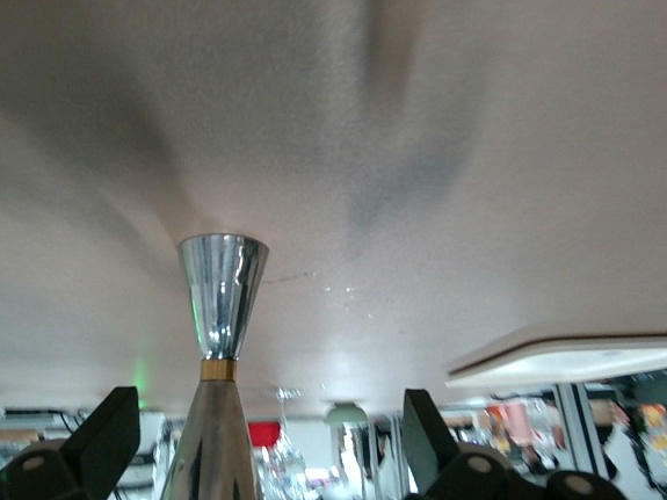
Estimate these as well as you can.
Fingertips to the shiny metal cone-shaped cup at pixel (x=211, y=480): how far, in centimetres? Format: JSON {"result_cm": 2.9}
